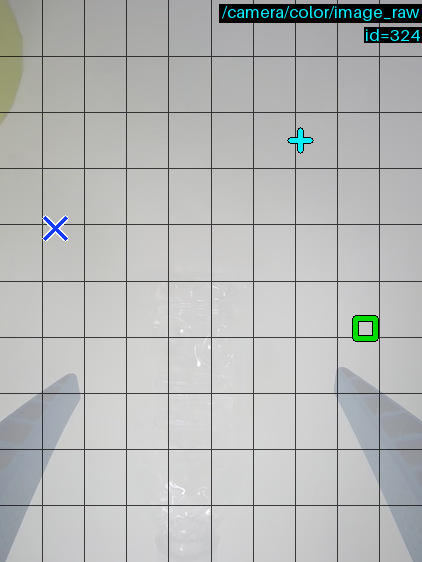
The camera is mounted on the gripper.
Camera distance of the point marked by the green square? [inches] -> ~8in
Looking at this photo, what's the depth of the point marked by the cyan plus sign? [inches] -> ~9in
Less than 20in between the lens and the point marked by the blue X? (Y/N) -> Y
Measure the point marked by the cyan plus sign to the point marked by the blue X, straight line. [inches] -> ~7in
